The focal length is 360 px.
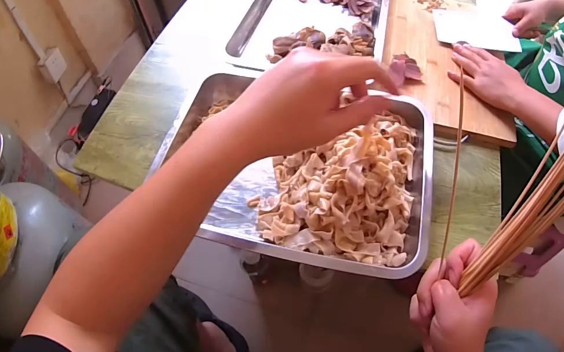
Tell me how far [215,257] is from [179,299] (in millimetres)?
460

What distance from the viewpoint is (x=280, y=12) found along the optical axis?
0.655 meters

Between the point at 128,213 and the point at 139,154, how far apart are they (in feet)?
0.887

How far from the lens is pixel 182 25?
2.091 feet

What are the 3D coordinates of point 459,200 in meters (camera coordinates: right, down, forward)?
(0.242, 0.041, 0.446)

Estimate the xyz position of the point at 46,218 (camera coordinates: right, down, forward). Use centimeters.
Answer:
(-38.4, 8.5, 49.3)

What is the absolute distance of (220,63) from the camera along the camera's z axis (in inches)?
22.05

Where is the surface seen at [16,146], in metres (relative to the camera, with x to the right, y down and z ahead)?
(-0.628, -0.045, 0.673)

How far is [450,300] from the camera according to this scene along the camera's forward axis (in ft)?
0.904

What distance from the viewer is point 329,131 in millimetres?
280

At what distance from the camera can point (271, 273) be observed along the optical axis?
2.988 ft

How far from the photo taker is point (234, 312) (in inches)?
35.79

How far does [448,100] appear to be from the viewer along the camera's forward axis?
0.517 metres

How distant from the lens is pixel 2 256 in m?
0.397
